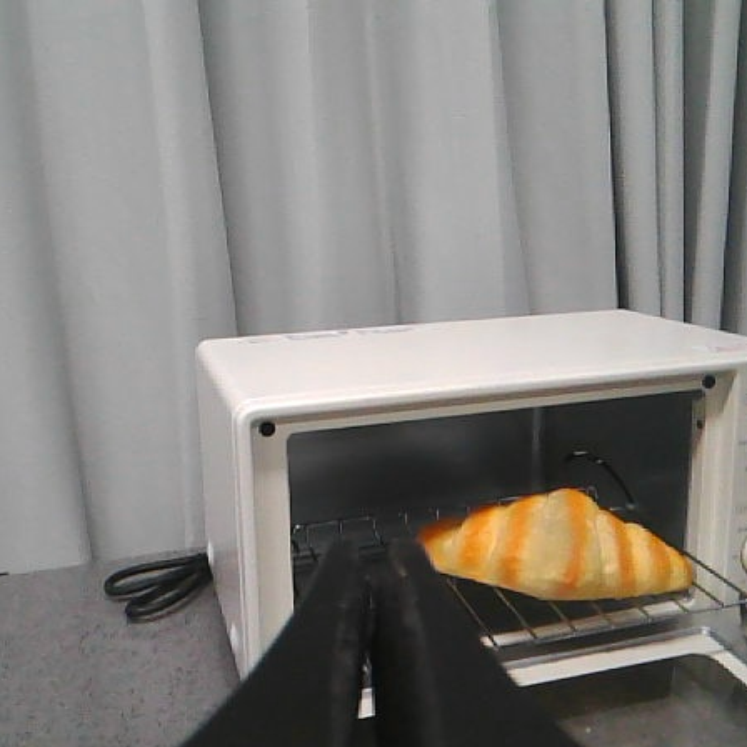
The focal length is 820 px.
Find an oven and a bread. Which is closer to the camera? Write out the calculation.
Oven: pixel (496, 434), depth: about 66.0 cm
Bread: pixel (551, 546), depth: about 45.2 cm
Compare the depths: 45.2 < 66.0
Closer: bread
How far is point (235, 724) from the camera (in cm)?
6.9
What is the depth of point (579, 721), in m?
0.467
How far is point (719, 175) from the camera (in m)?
0.831
